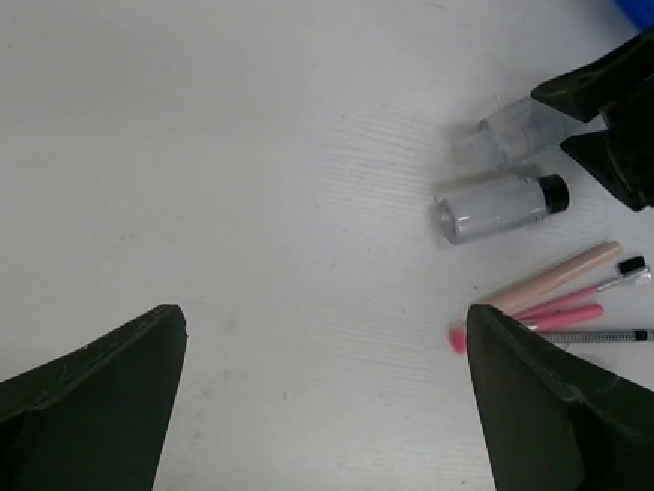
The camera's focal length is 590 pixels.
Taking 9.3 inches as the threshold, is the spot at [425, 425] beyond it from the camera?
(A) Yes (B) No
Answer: (A) Yes
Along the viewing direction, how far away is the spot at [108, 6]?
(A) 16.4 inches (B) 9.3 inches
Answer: (A) 16.4 inches
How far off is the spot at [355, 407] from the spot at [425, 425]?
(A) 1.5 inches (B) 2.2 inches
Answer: (B) 2.2 inches
